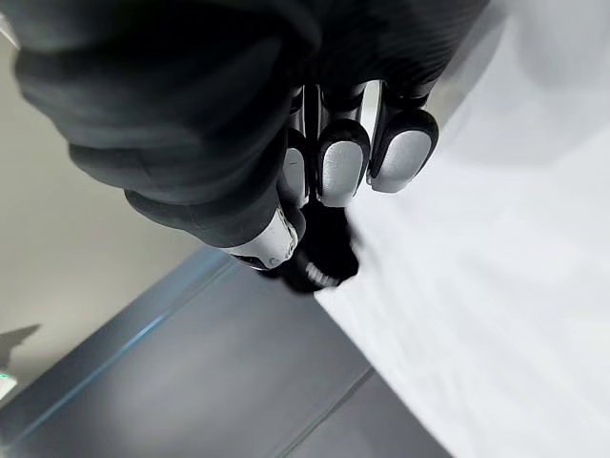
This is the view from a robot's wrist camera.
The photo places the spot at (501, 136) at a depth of 12.3 cm.
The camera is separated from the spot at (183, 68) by 4.2 cm.
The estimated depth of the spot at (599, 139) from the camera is 9.7 cm.
